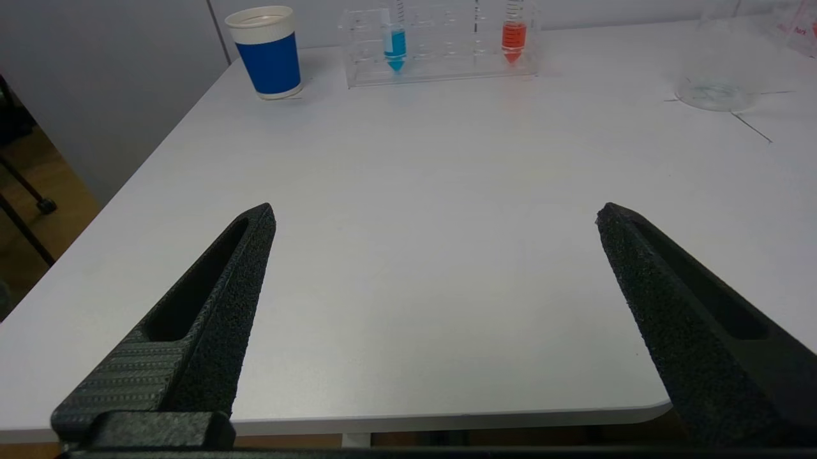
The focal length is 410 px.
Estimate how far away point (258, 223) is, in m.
0.106
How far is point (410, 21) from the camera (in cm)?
61.6
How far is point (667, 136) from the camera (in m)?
0.392
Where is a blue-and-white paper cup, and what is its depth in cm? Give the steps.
Position in the image: (262, 26)
Edge pixels: (241, 56), (296, 49)
Size in pixels = √((296 − 241)² + (56 − 49)²) = 55 px
Physical size ≈ 6.4 cm
Depth = focal length × physical size ÷ size in pixels = 410 × 6.4 ÷ 55 = 47.7 cm
